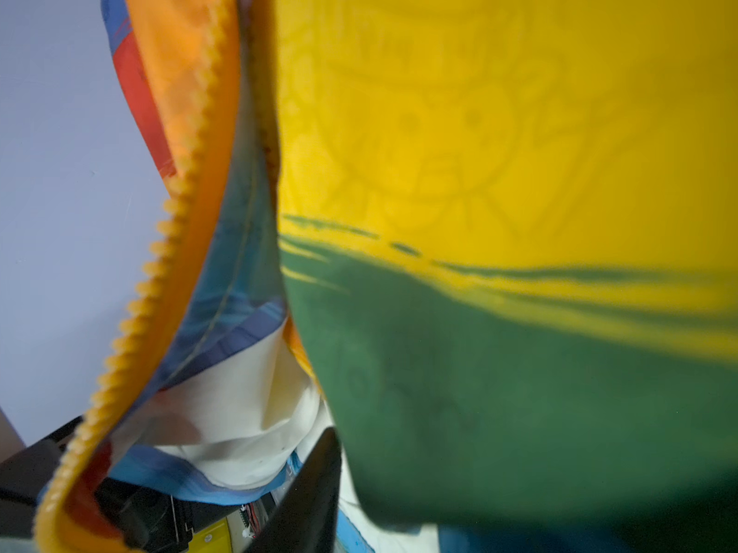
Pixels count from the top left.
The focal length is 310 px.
Which sits in front relative to the camera, the point at x=443, y=518 or the point at x=37, y=32? Answer in a sentence. The point at x=443, y=518 is closest.
For this image, is the point at x=298, y=520 less than 0.1 m away from the camera? (yes/no) yes
What's the camera's distance to the point at x=49, y=216 in m? Tell me briefly. Maybe 0.48 m.
Which is at a greater distance from the camera, the point at x=60, y=289 or the point at x=331, y=478? Answer in a sentence. The more distant is the point at x=60, y=289.
Checking: how far is the point at x=62, y=358 from my camera right now in m? Tell me briefly. Maybe 0.52 m.
So how far is the point at x=60, y=289 from the point at x=298, y=520 in m? Tell me briefly. About 0.62 m apart.
what's the real distance the point at x=443, y=518 to the point at x=331, y=478
Use m. Answer in a sentence. I'd say 0.03 m.
